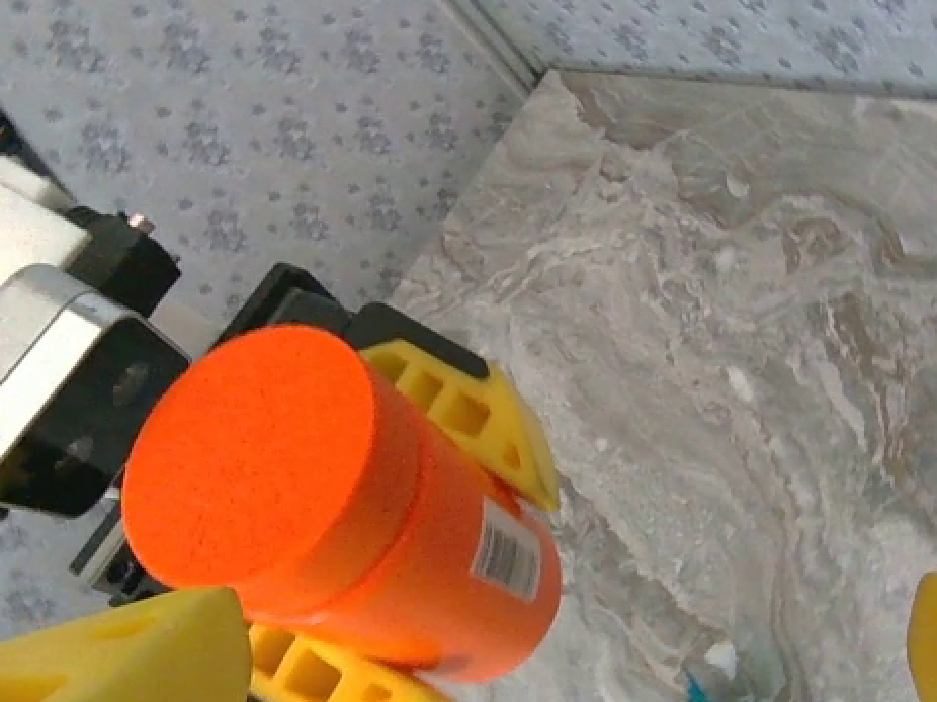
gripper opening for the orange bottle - 5 cm
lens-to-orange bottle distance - 13 cm
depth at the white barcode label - 18 cm
